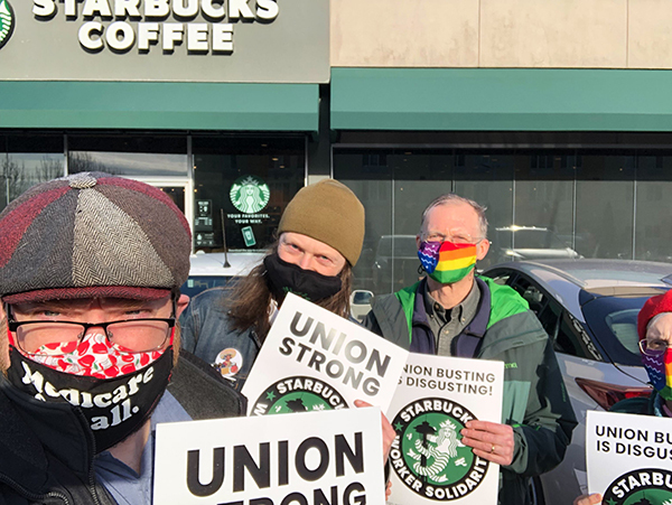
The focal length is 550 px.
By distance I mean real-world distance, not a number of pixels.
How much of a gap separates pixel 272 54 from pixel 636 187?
7.37 meters

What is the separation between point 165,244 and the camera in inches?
48.2

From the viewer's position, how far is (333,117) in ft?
29.1

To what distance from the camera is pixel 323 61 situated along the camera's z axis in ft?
31.2

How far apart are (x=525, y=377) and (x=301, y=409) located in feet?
3.47

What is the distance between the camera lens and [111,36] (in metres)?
9.38

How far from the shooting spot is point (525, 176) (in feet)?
34.6

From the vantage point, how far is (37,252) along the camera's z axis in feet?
3.65

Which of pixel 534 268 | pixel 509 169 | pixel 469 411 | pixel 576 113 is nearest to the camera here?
pixel 469 411

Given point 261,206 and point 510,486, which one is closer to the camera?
point 510,486

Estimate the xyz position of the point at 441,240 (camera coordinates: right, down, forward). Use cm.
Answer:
(53, -6, 276)

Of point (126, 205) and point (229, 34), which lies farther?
point (229, 34)

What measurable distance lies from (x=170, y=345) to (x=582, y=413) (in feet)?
8.71

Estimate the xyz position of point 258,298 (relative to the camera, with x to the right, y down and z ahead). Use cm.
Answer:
(-35, 21, 247)

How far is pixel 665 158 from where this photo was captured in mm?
10680

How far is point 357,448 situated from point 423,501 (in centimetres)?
77

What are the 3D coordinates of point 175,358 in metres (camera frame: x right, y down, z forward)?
(-0.41, 0.27, 1.40)

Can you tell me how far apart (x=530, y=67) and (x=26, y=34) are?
880 centimetres

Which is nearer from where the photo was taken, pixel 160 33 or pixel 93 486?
pixel 93 486

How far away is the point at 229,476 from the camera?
1434 mm

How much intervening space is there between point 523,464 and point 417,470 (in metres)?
0.42

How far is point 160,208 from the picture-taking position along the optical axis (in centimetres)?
125

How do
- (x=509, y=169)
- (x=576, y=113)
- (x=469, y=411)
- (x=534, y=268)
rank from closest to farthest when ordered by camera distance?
1. (x=469, y=411)
2. (x=534, y=268)
3. (x=576, y=113)
4. (x=509, y=169)
